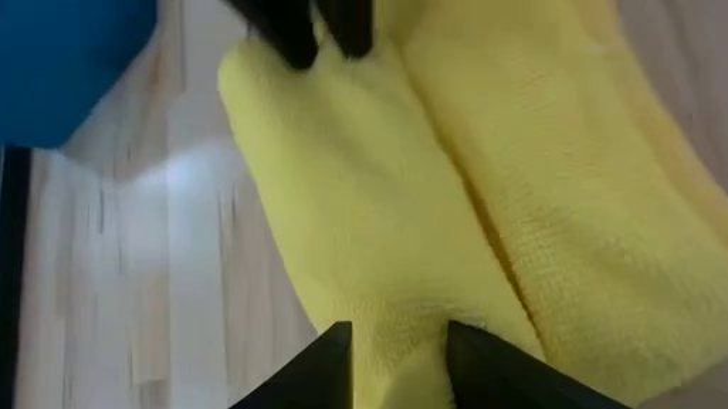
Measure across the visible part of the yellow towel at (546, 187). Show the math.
True size ≈ 10.0 cm
Edge pixels: (289, 278), (686, 139)
Size in pixels = √((686 - 289)² + (278 - 139)²) = 421 px
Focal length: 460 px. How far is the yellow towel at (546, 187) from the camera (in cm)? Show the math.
Depth = focal length × true size / size in pixels = 460 × 10.0 / 421 = 10.9 cm
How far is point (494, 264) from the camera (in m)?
0.11
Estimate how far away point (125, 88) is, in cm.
29.6
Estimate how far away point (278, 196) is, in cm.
13.5
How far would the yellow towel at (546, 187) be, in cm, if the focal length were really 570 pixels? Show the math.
Depth = focal length × true size / size in pixels = 570 × 10.0 / 421 = 13.5 cm
